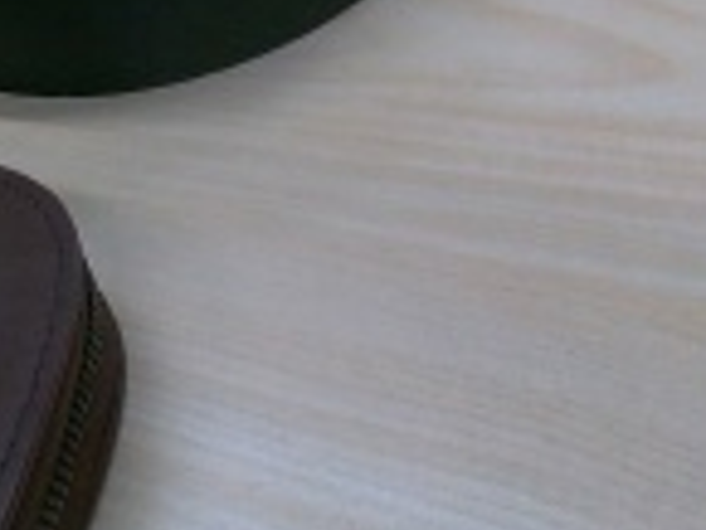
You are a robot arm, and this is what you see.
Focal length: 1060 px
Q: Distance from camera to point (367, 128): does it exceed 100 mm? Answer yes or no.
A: Yes
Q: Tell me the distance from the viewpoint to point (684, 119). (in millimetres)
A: 197 mm
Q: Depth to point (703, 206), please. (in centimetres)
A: 18.5 cm
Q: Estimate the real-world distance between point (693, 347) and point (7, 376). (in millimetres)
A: 104 mm
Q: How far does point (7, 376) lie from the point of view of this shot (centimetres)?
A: 14.6 cm
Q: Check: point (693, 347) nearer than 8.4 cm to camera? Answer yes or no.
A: No
